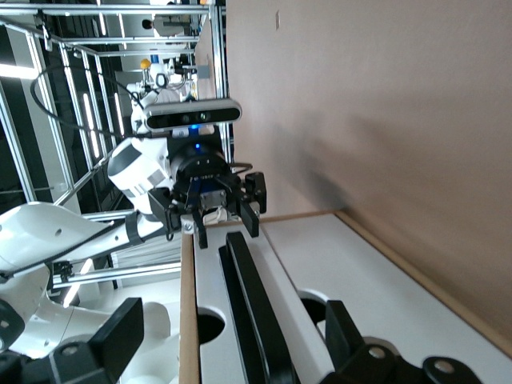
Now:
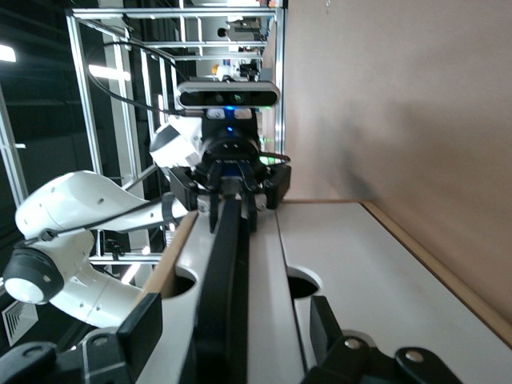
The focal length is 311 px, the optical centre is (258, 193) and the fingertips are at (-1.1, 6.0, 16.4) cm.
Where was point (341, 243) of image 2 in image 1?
[335, 258]
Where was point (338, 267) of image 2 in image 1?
[341, 283]
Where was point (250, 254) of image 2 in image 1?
[261, 280]
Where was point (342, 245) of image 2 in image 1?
[336, 260]
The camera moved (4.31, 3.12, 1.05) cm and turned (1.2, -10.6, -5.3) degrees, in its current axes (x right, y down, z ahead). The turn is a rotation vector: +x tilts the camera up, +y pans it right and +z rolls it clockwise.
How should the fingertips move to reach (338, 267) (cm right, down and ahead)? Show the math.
Same point in image 1: (341, 283)
Lens distortion: small
With the camera's turn undone = (341, 283) rotated by (-1.2, 10.6, 5.3) degrees = (397, 307)
Disparity in x = 397 − 338 = 59 px
Pixels from centre = 397 − 258 = 139 px
Depth = (focal length × move right − pixels from centre × move ahead) ÷ disparity = (311 × 4.31 − 139 × 1.05) ÷ 59 = (1340.41 − 145.95) ÷ 59 = 1194.46 ÷ 59 = 20.2 cm
Right of the camera = (x − centre x) × depth ÷ focal length = (338 − 258) × 20.2 ÷ 311 = 5.2 cm
Down from the camera = (y − centre y) × depth ÷ focal length = (267 − 193) × 20.2 ÷ 311 = 4.8 cm
From the fingertips = (right, down, depth) − fingertips = (5.2, 4.8, 20.2) − (-1.1, 6.0, 16.4) = (6.3, -1.2, 3.8) cm
Would closing now pinch that exact spot? no
